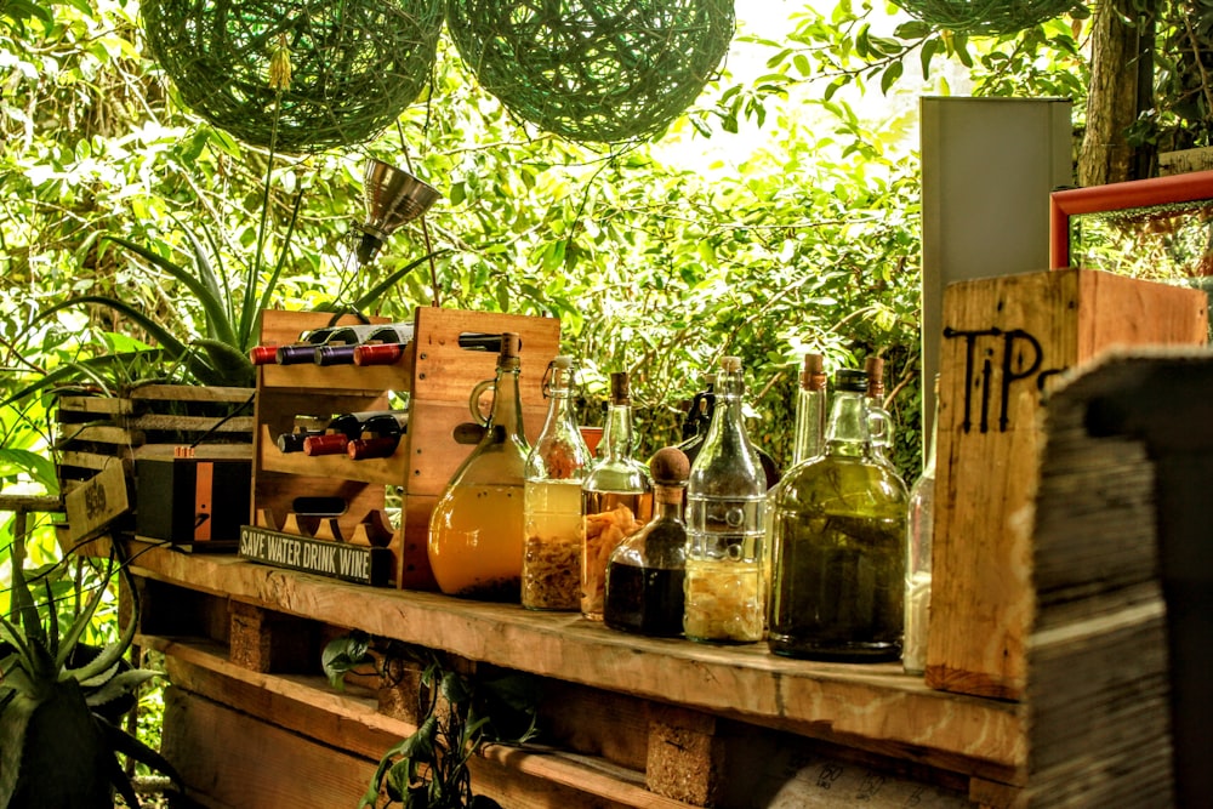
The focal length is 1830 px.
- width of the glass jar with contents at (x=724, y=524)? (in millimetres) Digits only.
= 87
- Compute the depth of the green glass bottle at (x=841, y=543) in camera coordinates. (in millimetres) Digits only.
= 1991
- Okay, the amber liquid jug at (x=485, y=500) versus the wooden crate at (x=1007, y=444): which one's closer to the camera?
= wooden crate
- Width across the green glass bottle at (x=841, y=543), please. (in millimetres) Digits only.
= 143
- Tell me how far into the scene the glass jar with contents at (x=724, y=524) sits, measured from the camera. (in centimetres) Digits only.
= 209.5
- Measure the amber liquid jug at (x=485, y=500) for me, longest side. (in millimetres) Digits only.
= 363
